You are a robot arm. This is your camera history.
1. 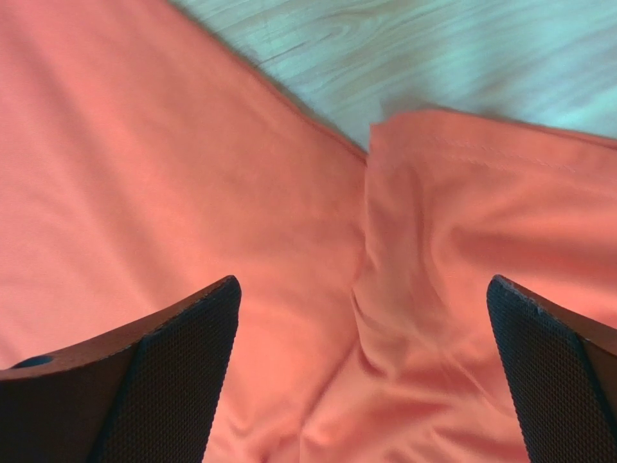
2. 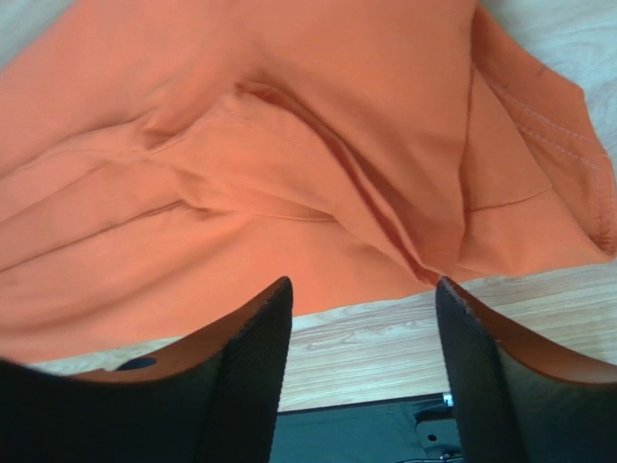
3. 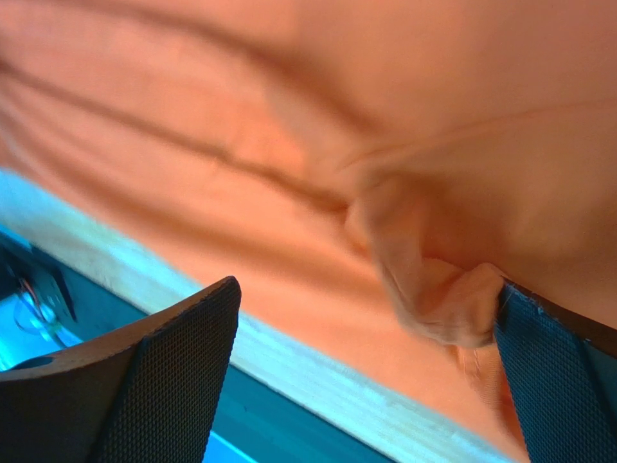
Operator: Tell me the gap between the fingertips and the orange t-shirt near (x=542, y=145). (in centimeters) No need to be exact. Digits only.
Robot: 7
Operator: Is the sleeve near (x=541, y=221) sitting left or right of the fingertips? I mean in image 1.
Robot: right
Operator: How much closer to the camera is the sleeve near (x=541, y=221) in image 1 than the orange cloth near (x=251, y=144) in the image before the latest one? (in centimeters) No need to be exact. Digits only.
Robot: 4
